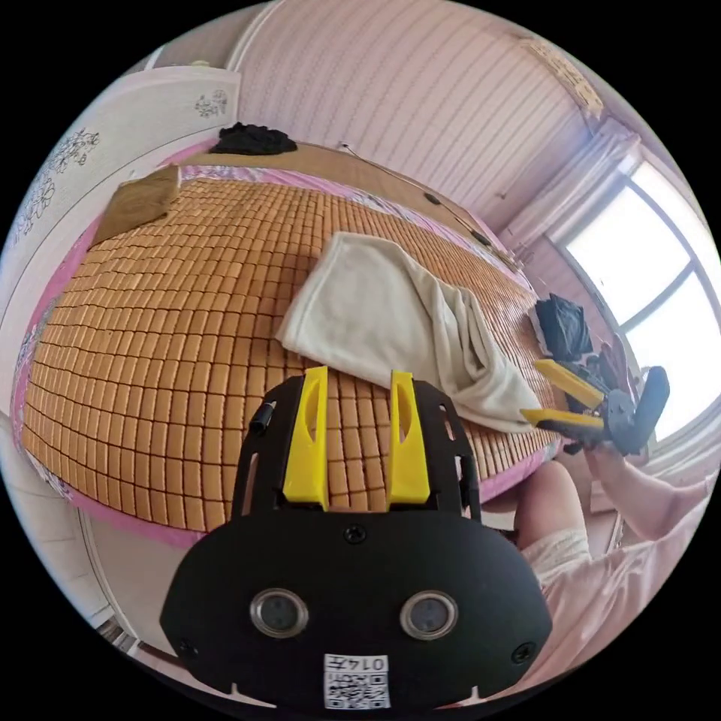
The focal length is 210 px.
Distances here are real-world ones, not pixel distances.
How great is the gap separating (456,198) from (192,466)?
96.11 inches

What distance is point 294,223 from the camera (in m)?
0.430

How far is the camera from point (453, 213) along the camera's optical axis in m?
1.177

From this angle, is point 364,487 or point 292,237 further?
point 292,237

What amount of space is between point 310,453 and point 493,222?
2.686 m

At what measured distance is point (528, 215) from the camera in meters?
1.350

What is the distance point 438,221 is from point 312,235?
83.6cm

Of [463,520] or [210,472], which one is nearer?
[463,520]

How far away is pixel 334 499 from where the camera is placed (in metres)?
0.221

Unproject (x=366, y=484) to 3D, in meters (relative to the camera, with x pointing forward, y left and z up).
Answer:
(0.245, -0.004, -0.148)

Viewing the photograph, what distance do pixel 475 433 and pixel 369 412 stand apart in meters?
0.229

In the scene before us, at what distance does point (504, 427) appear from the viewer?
37.4cm

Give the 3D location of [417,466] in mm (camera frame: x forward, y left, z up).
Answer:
(70, -19, -35)

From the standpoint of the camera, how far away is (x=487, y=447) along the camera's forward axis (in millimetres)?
362

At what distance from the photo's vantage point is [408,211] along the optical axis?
80.1 centimetres

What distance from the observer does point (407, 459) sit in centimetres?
7.2

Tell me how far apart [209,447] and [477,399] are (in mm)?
411

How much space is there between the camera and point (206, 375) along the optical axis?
8.95 inches

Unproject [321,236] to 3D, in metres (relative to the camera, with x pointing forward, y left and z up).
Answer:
(0.443, 0.102, 0.313)

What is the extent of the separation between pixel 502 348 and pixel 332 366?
54.0 cm

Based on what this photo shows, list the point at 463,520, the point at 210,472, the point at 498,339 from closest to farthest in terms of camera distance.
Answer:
the point at 463,520 → the point at 210,472 → the point at 498,339

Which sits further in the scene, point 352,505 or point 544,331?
point 544,331

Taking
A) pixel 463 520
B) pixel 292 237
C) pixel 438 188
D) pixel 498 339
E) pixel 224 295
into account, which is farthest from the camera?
pixel 438 188
